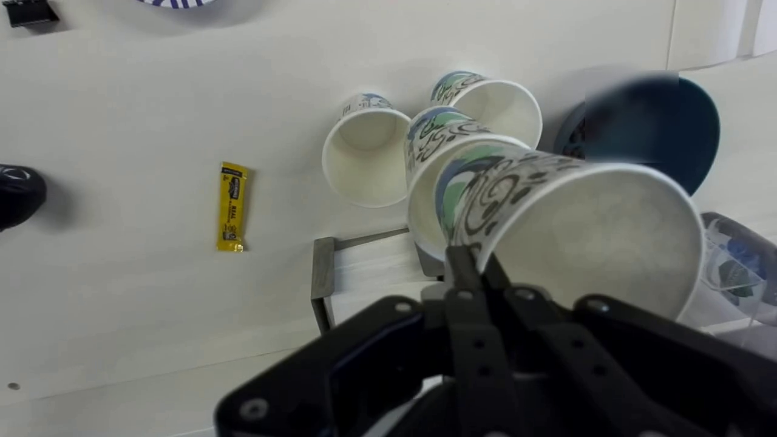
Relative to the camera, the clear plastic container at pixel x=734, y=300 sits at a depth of 53.1 centimetres.
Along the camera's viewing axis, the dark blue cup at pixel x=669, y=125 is 48.8 centimetres out.
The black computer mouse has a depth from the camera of 42.4 centimetres.
